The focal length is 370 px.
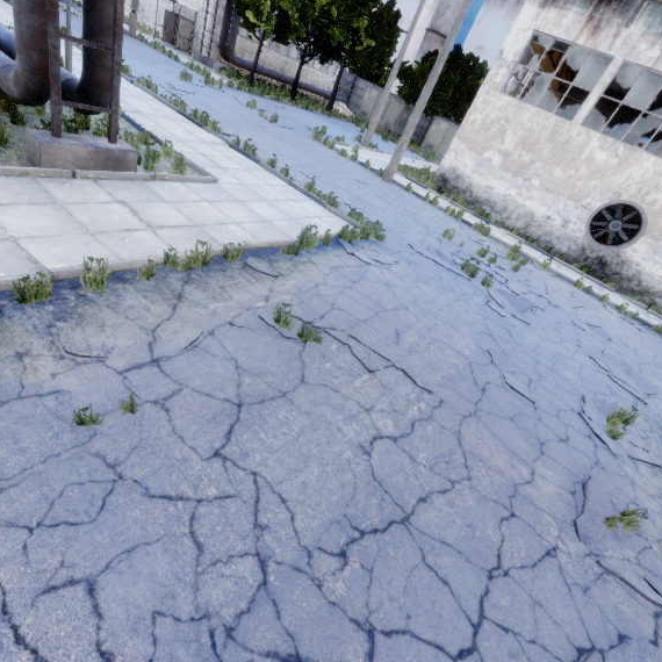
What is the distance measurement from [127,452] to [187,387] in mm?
971

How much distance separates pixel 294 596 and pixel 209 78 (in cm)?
2626

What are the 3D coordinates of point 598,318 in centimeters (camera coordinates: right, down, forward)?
(903, -42, 1278)

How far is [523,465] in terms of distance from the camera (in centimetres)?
535

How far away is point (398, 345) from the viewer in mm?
6623

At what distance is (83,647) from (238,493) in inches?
55.8

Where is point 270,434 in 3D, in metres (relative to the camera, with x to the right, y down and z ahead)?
(-0.68, 1.14, 4.09)

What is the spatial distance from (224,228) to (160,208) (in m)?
1.25

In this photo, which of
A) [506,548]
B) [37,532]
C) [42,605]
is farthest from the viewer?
[506,548]

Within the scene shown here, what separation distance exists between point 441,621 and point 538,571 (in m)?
1.48

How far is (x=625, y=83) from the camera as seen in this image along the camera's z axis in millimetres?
26778

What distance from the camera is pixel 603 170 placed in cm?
1724

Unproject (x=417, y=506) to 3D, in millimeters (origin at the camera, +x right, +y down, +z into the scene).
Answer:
(937, 1918, 4101)

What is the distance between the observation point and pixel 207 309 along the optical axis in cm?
537

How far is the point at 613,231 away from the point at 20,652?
2279cm

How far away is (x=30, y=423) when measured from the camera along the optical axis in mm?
3216

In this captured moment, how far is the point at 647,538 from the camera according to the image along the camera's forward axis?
5142 mm

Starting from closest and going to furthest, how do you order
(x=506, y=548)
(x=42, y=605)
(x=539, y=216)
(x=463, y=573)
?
(x=42, y=605)
(x=463, y=573)
(x=506, y=548)
(x=539, y=216)

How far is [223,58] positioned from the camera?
29.9 metres

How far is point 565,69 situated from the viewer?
2742 cm

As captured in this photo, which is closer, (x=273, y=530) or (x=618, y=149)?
(x=273, y=530)

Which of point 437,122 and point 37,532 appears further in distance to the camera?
point 437,122

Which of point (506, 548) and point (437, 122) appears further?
point (437, 122)
